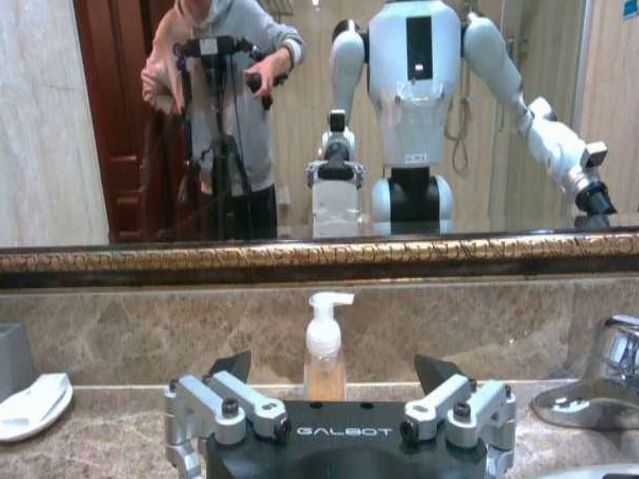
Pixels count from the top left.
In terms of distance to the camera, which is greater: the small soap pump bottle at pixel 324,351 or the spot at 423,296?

the spot at 423,296

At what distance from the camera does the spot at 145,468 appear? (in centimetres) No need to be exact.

approx. 41 cm

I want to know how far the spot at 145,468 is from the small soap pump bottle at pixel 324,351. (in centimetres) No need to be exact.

approx. 25 cm

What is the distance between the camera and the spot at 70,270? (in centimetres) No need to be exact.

approx. 50 cm

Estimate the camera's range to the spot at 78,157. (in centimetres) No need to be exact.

approx. 98 cm

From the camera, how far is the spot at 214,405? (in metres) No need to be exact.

approx. 0.13 m

